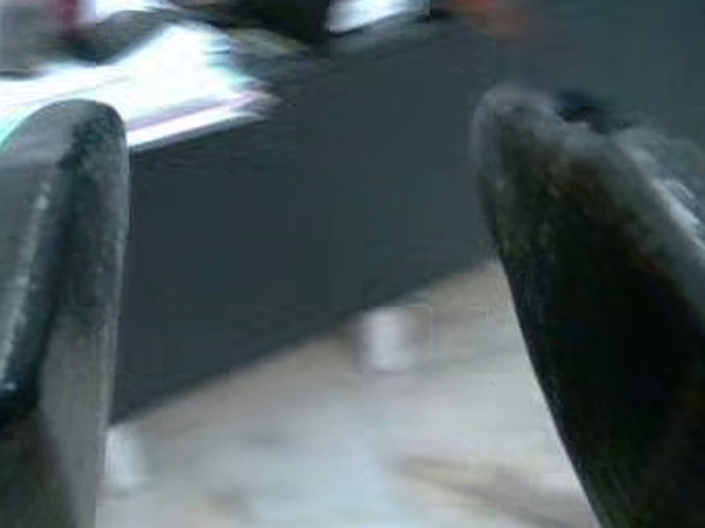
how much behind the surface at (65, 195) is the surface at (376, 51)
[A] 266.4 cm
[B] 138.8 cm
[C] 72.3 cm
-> C
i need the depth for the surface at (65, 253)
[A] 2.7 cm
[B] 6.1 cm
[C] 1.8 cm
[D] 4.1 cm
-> B
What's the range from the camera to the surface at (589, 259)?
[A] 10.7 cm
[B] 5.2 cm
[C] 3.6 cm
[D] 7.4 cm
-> D
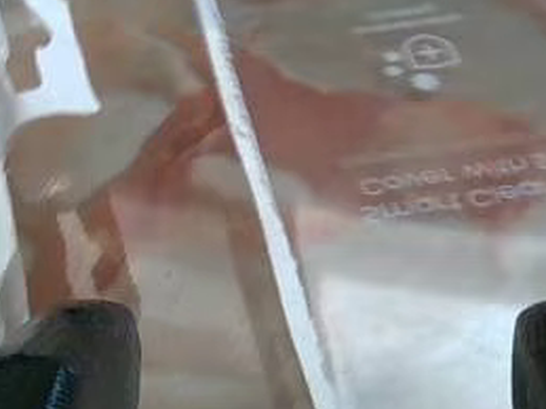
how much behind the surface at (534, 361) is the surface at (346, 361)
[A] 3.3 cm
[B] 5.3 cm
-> A
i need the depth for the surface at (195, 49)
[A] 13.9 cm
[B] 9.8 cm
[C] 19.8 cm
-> C
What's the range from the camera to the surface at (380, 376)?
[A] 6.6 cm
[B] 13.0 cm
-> B
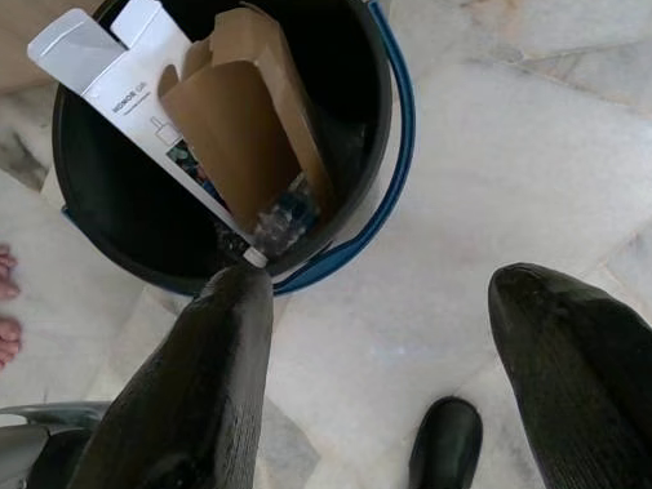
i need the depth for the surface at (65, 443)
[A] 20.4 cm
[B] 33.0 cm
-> B
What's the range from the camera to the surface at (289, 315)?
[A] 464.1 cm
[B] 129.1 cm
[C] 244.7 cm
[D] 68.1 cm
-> D
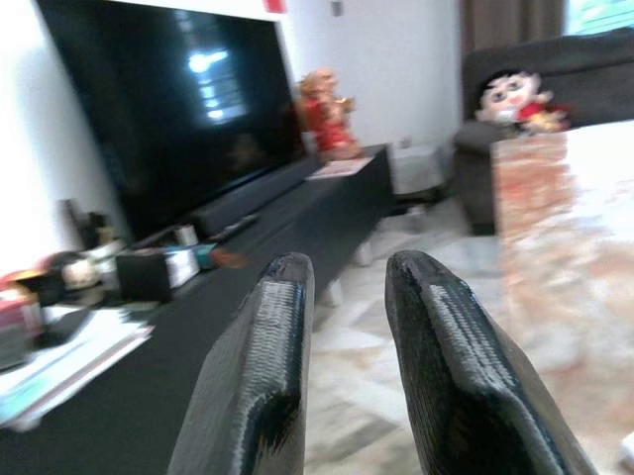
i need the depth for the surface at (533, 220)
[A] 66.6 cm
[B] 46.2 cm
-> B
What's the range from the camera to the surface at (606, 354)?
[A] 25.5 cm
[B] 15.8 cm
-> A
